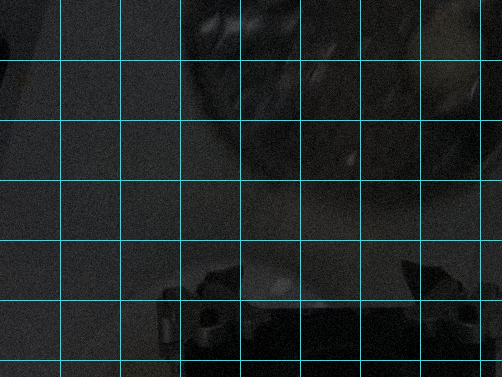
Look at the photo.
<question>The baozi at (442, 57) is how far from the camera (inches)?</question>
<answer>13.9</answer>
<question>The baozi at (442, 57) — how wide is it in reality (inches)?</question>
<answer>3.0</answer>
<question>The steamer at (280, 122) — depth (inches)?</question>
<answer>13.1</answer>
